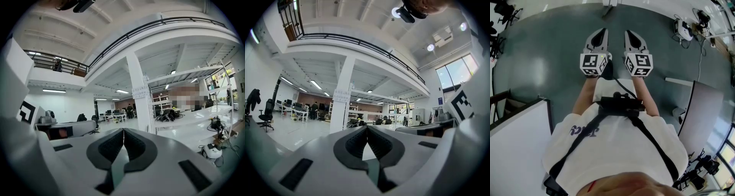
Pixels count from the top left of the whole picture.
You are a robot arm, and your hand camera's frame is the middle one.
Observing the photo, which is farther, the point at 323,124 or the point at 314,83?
the point at 323,124

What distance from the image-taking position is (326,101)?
4508 mm

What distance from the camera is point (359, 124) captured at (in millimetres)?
1187

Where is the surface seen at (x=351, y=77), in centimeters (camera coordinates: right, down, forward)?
(-65.4, -89.2, 240.1)

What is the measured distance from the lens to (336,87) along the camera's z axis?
93.7 centimetres

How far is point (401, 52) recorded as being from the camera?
9.303ft

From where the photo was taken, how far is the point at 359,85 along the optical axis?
3.087 metres

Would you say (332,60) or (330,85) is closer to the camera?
(332,60)

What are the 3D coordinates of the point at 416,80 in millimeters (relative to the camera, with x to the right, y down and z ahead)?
(2218, -761, 2072)

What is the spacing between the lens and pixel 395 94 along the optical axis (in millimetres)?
3966

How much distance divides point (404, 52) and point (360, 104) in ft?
17.151

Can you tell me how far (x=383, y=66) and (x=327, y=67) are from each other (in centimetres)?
198.2

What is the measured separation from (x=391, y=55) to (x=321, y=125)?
18.707ft

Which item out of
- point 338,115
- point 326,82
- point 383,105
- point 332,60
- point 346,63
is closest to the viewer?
point 338,115

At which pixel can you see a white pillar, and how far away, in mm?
[337, 116], 865 mm

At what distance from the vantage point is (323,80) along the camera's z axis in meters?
2.795

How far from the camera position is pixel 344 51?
110.7cm

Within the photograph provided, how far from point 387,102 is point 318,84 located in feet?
13.829
